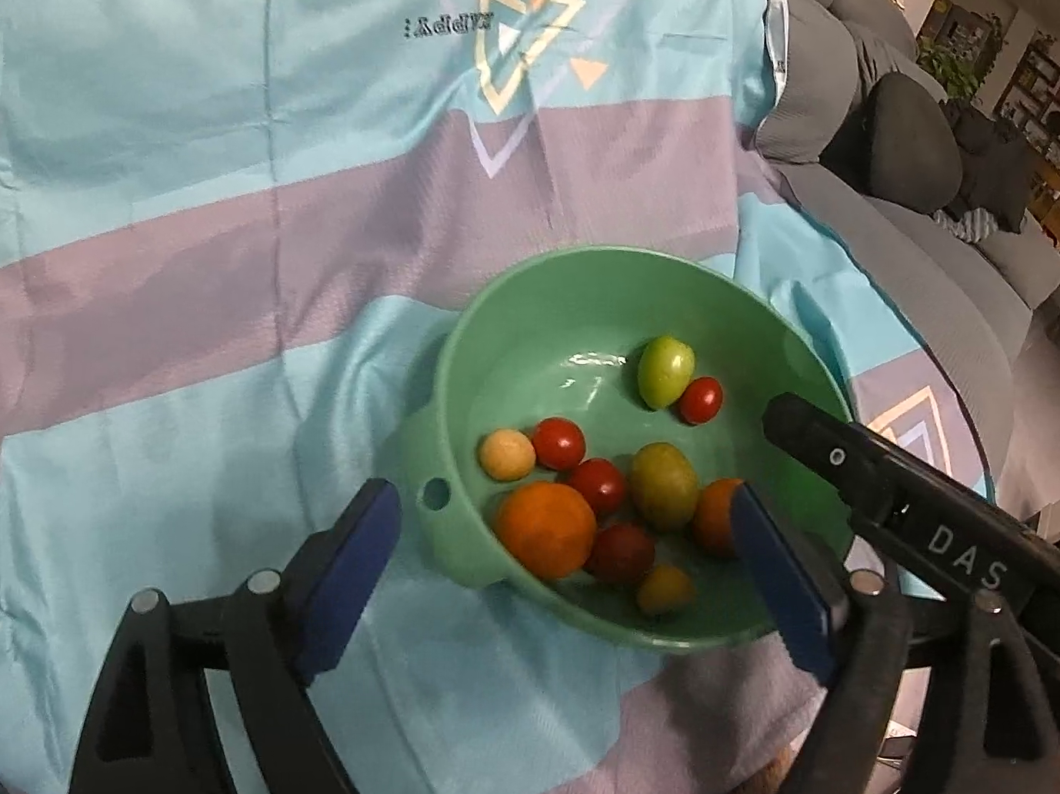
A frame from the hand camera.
1. The green fruit @ (665, 368) is how far from the camera (cm)? Roughly is fine.
about 28 cm
2. Planning a pinch grasp on the red tomato @ (558, 441): how wide is it (cm)? Roughly is fine.
about 3 cm
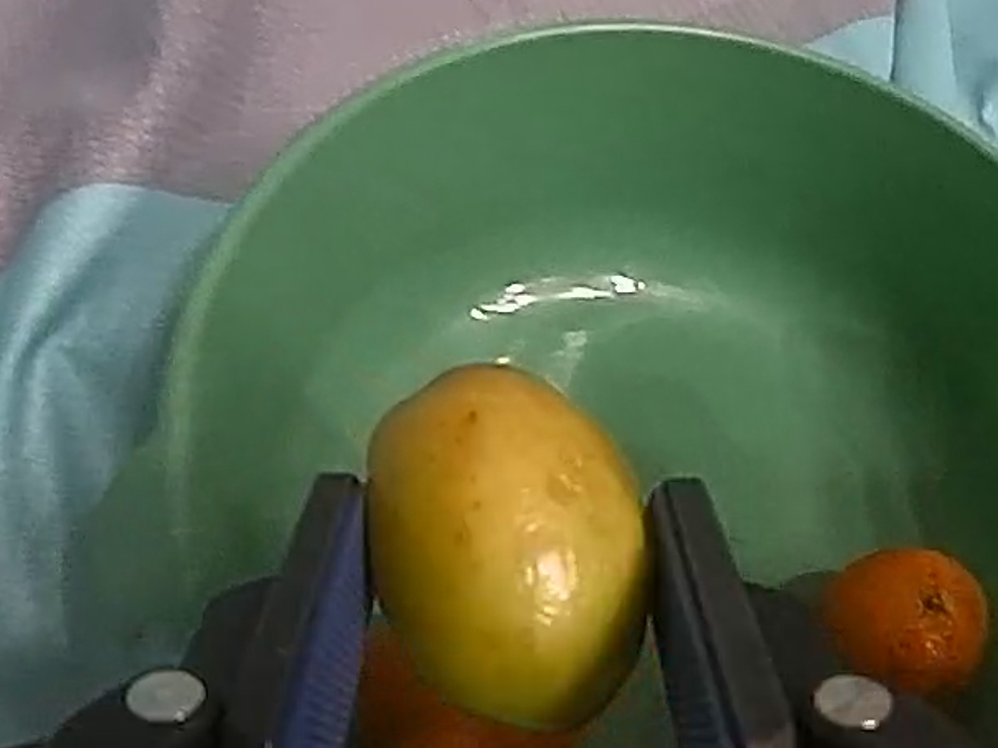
3. The yellow-green fruit @ (503, 504) is how far from the camera (cm)? Roughly is fine.
about 10 cm
4. Planning a pinch grasp on the yellow-green fruit @ (503, 504): how wide is it (cm)? Roughly is fine.
about 3 cm
